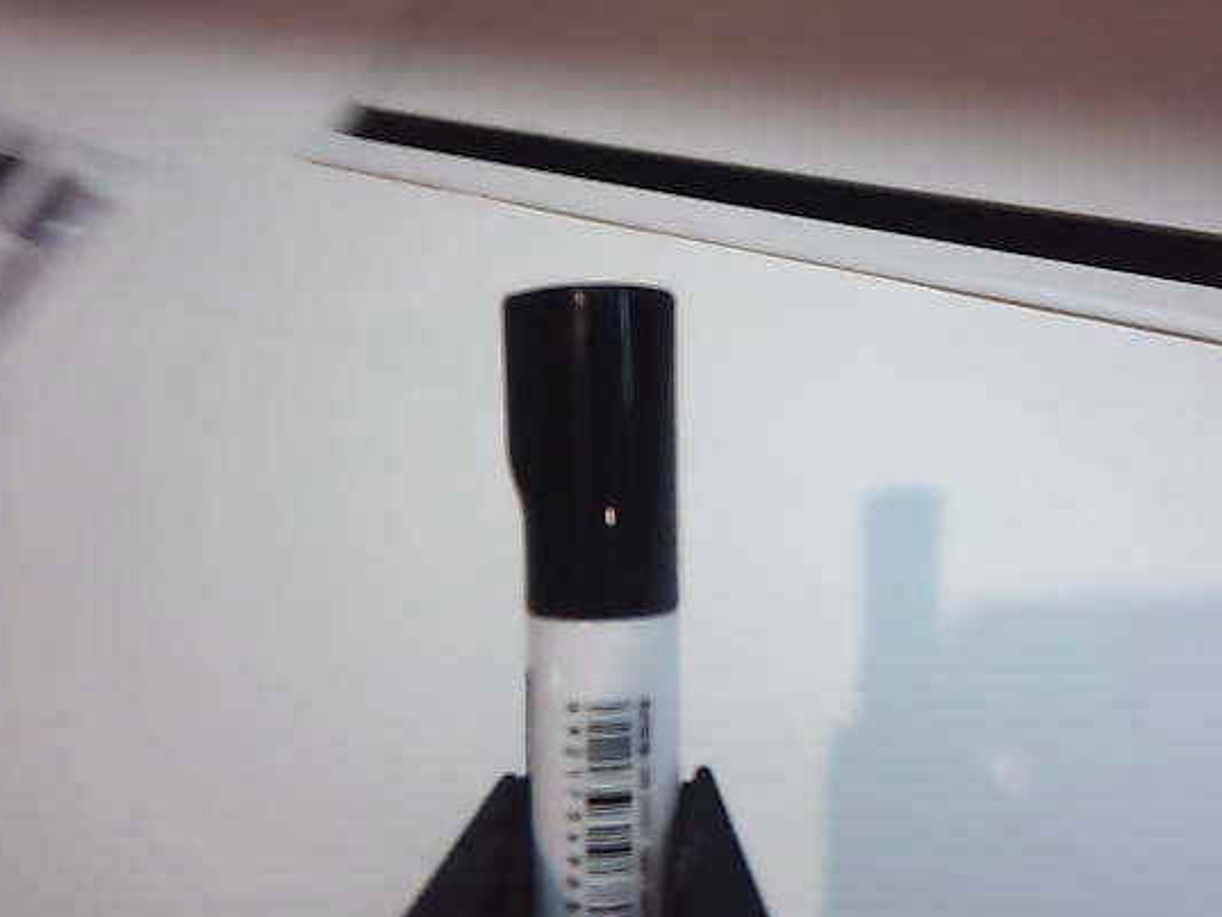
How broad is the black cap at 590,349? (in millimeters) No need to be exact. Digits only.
16
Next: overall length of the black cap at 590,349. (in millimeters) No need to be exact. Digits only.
31
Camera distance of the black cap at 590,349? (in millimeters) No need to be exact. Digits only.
97
